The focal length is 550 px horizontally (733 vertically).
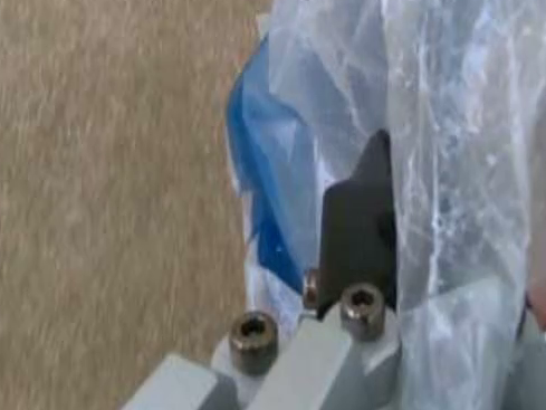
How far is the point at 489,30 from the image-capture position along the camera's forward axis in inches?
3.82

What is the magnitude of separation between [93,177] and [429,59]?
11.16 inches

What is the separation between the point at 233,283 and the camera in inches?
13.34

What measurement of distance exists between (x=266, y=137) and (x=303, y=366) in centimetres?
9.9

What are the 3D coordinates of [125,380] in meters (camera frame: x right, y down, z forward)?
(-0.081, 0.073, 0.321)

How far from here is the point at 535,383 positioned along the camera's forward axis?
0.295 feet

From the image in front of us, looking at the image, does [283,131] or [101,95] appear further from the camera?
[101,95]

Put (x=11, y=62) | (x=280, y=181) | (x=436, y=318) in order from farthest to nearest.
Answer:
(x=11, y=62)
(x=280, y=181)
(x=436, y=318)

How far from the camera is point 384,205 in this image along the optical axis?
0.12 m

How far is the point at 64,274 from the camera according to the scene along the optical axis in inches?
13.10

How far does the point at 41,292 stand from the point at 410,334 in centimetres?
27.9

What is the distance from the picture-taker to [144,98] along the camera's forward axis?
1.194 ft

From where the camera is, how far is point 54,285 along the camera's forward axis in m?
0.33

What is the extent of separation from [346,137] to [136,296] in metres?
0.21

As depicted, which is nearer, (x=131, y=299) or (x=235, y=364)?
(x=235, y=364)

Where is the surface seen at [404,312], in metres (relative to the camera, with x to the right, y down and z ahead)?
(0.025, 0.015, 0.099)

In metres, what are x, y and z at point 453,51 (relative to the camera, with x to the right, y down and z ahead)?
(0.034, -0.022, 0.099)

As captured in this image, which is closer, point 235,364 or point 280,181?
point 235,364

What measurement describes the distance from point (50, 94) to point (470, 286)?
1.058 ft

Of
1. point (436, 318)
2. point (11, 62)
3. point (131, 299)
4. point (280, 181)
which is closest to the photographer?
point (436, 318)

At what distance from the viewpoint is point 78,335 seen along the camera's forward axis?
1.067 feet

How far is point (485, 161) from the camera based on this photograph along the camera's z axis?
0.316 ft
